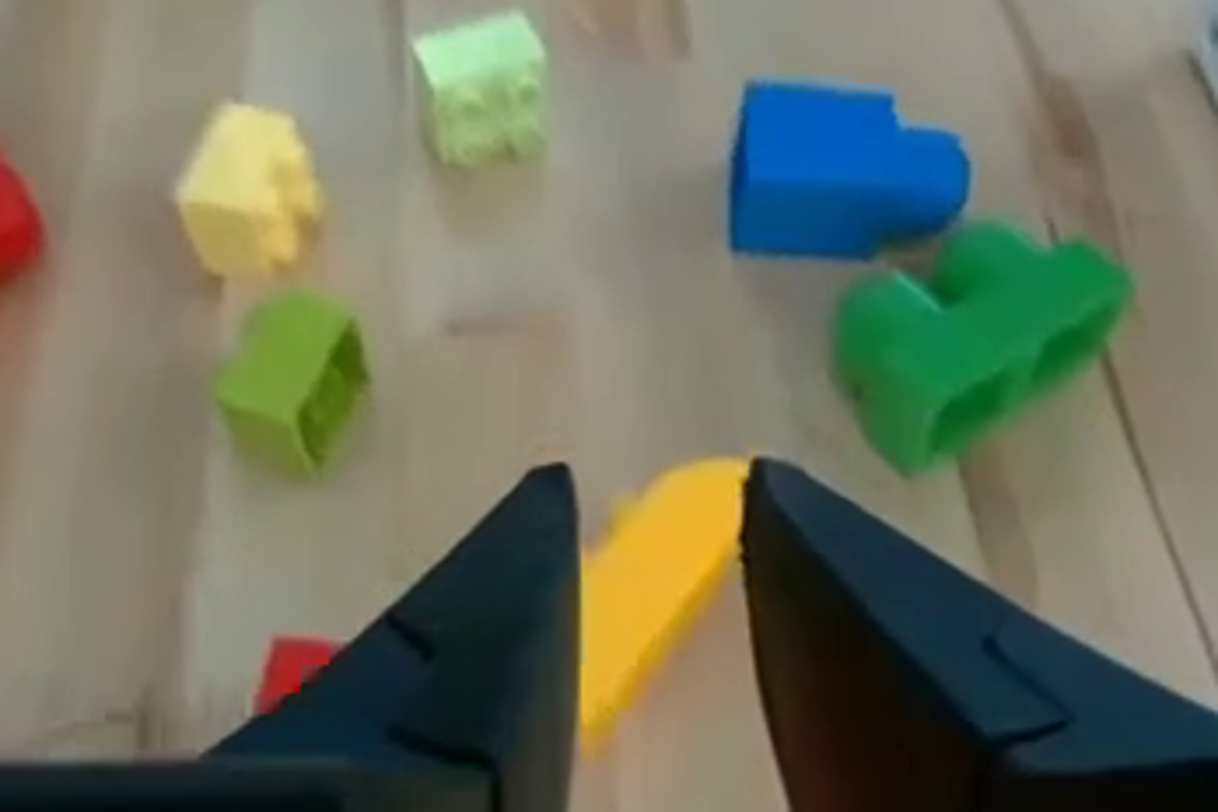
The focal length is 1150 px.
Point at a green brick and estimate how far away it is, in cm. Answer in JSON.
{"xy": [295, 372], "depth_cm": 24.7}
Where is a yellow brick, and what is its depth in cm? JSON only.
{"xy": [250, 197], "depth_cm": 27.2}
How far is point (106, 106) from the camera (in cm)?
32.9
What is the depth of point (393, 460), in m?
0.271
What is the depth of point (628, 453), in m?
0.273
